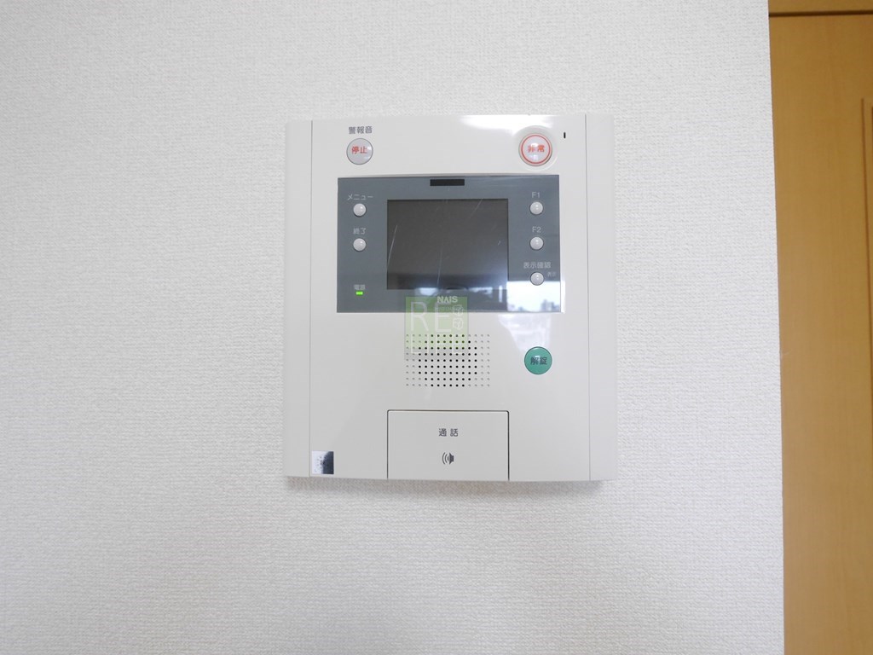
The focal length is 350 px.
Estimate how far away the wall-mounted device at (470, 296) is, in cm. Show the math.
Opposite edges: (449, 116), (449, 482)
Real size ≈ 23.2 cm
Size in pixels = 482 - 116 = 366 px
Distance from the camera = focal length × real size / size in pixels = 350 × 23.2 / 366 = 22.2 cm
